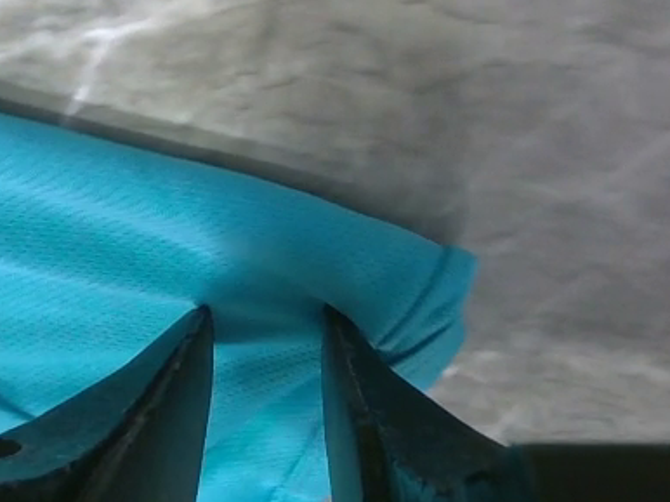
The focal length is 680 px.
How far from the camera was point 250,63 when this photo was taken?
111 mm

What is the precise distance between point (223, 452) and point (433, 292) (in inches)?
2.98

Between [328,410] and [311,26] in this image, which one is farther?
[328,410]

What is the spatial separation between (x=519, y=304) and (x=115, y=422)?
0.292 ft

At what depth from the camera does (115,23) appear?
0.351 ft

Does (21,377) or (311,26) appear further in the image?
(21,377)

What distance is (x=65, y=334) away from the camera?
0.149 meters

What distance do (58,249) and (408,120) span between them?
0.071 meters

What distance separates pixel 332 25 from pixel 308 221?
37 mm

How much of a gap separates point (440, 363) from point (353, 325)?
30 millimetres

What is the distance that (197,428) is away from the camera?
13.7cm

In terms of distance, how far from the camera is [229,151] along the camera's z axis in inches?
4.82

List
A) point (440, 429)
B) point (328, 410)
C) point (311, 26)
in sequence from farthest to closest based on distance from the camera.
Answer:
1. point (328, 410)
2. point (311, 26)
3. point (440, 429)

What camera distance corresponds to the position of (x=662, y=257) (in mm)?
133

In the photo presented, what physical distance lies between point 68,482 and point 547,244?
99mm

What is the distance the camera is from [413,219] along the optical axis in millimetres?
131

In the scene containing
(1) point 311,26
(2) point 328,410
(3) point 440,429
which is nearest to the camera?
(3) point 440,429

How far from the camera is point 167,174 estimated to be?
0.122 meters

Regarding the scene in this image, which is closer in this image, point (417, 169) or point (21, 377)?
point (417, 169)

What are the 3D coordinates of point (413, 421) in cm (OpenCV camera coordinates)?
(1.0, 2.2, 8.8)

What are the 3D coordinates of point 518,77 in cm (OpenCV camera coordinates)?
(2.9, -2.8, 11.0)

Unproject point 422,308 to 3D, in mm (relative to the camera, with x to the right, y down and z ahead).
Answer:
(18, 12, 141)

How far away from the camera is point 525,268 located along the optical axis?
0.450ft
